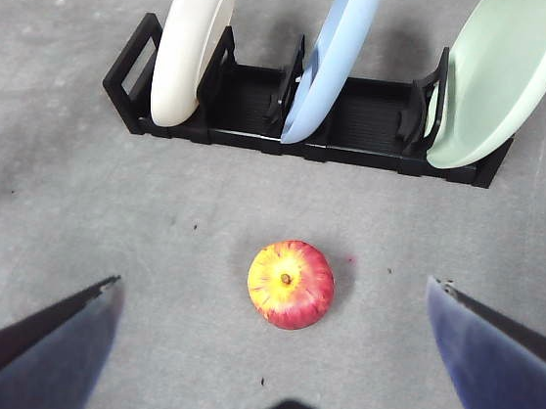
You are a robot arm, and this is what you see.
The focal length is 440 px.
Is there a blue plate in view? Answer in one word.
Yes
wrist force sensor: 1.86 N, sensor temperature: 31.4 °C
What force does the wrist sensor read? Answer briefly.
1.86 N
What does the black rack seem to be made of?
Black plastic
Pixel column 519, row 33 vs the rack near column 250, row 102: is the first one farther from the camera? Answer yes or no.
No.
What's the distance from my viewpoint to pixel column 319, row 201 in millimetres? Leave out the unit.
452
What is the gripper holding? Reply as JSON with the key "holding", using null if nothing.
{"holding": null}
